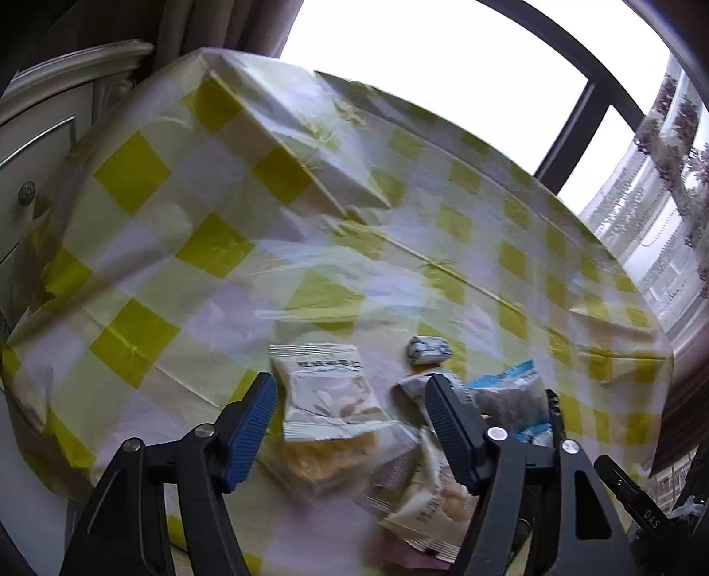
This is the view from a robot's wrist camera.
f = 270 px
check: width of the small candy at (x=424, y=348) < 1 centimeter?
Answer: no
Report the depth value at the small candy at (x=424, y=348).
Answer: 21.3 centimeters
